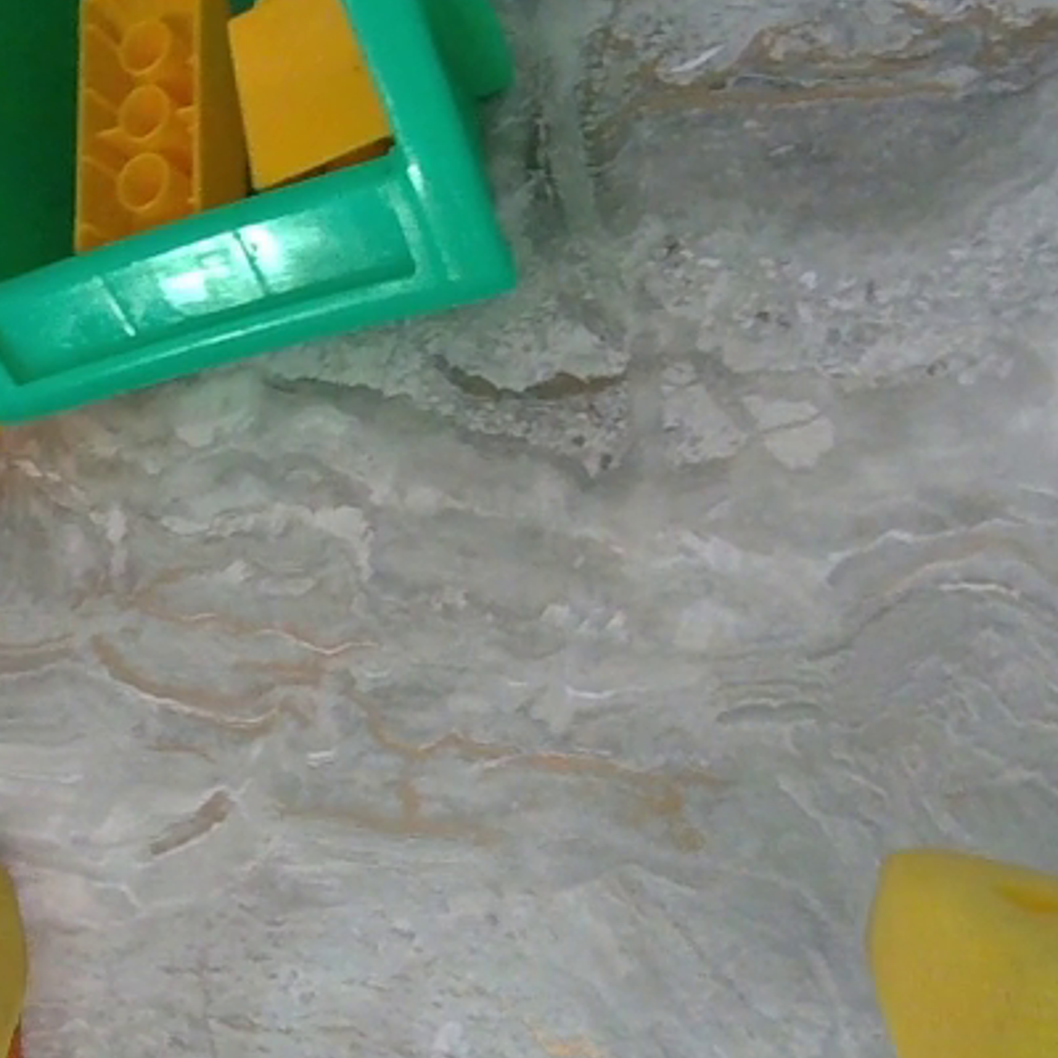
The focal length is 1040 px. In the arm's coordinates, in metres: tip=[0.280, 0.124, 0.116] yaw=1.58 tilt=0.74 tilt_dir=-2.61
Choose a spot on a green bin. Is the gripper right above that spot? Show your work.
Green bin: at (220, 279)
Where the gripper would land: (681, 805)
Offset right in the image ≈ -0.068 m
Offset up in the image ≈ 0.097 m
Image right, in the arm's axes = (cos(yaw), sin(yaw)) = (cos(1.58), sin(1.58)) = (-0.009, 1.000)
Image up, in the arm's axes = (-sin(yaw), cos(yaw)) = (-1.000, -0.009)
Move = offset right × image right + offset up × image up = -0.068 × (-0.009, 1.000) + 0.097 × (-1.000, -0.009) = (-0.096, -0.069) m
New position = tip + move = (0.280, 0.124) + (-0.096, -0.069) = (0.184, 0.055) m
Distance to move = √((-0.096)² + (-0.069)²) = 0.118 m
Lined up (within 0.02 m)? 0.118 ≥ 0.02, so no
